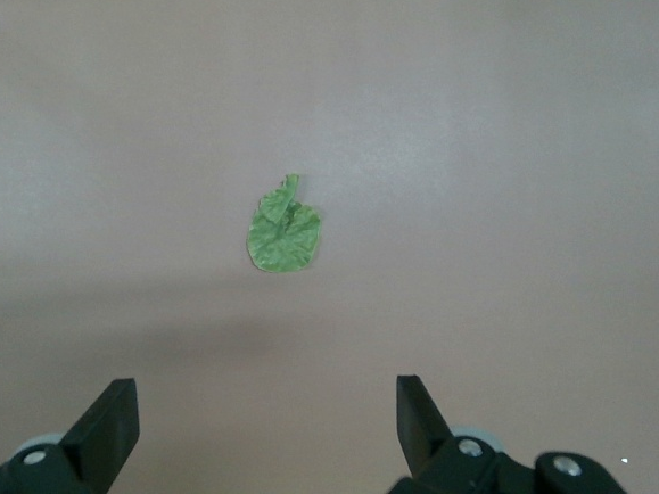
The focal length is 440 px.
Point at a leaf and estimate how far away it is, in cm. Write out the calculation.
Pixel: (283, 237)
Edge pixels: (254, 214), (318, 235)
Size in the image = sqrt((318 - 254)^2 + (235 - 214)^2) = 67 px
True size: about 10.0 cm
Distance from the camera = focal length * true size / size in the image = 440 * 10.0 / 67 = 65.7 cm
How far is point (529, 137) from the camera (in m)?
0.63
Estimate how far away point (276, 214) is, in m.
0.65
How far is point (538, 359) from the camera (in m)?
0.65
